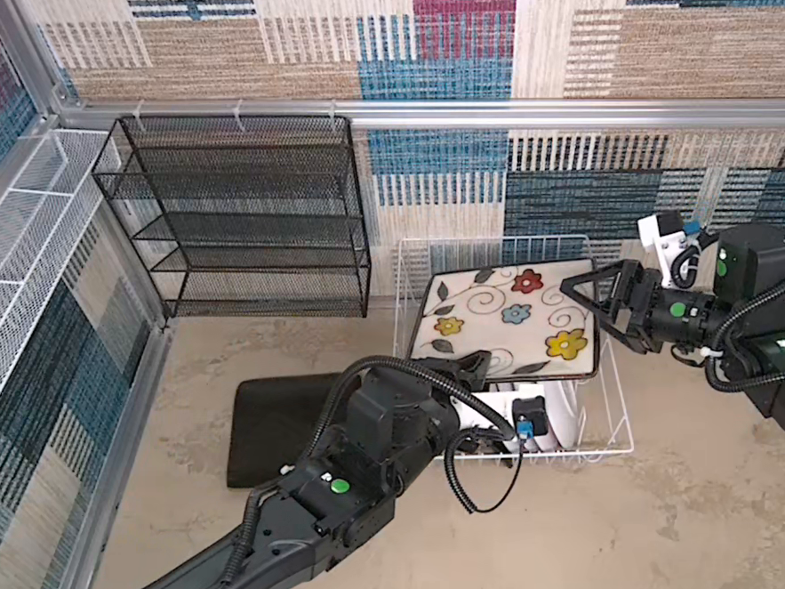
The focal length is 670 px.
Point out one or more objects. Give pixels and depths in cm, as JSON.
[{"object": "black mesh shelf rack", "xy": [228, 215], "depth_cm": 112.5}]
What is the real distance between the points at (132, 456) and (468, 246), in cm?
64.6
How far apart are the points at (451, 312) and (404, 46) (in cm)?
37.6
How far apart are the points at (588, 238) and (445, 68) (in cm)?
38.5
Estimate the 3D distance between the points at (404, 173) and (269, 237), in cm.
27.1
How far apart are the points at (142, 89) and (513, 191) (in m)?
0.562
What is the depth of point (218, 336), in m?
1.215
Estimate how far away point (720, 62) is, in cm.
93.0
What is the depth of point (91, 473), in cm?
104.8
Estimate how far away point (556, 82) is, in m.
0.950
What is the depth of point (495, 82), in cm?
94.9
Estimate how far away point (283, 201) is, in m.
1.110
